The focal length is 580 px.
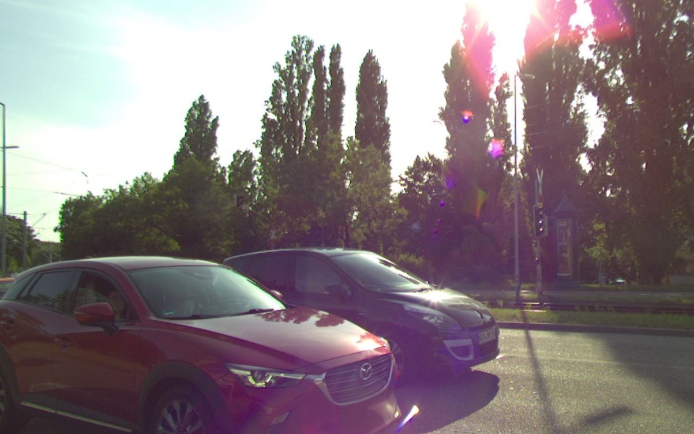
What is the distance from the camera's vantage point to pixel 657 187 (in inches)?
1396

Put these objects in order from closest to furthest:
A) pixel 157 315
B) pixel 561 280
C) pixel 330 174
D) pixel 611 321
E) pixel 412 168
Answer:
1. pixel 157 315
2. pixel 611 321
3. pixel 561 280
4. pixel 330 174
5. pixel 412 168

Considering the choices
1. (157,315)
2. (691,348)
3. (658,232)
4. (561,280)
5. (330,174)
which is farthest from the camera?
(330,174)

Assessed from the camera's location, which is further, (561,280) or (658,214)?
(658,214)

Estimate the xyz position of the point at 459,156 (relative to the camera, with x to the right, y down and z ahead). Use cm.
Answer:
(982, -511, 4967)

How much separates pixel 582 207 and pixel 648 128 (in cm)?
626

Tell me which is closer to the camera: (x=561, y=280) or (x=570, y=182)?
(x=561, y=280)

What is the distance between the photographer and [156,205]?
5419 centimetres

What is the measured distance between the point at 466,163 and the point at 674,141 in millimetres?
18178

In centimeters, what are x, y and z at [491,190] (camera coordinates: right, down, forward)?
(1314, -241, 5123)

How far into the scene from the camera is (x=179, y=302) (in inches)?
220

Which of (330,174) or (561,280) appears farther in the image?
(330,174)

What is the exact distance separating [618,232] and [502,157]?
60.6 ft

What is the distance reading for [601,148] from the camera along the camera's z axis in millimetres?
35172

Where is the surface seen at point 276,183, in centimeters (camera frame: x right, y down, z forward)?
(-489, -228, 4195)

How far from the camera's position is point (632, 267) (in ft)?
133

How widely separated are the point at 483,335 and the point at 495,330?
1.06 ft

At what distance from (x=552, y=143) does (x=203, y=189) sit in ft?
114

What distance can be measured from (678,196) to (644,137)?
409 cm

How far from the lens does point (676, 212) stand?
123 ft

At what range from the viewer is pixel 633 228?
1392 inches

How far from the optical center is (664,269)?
3739cm

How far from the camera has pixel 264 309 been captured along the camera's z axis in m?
4.50
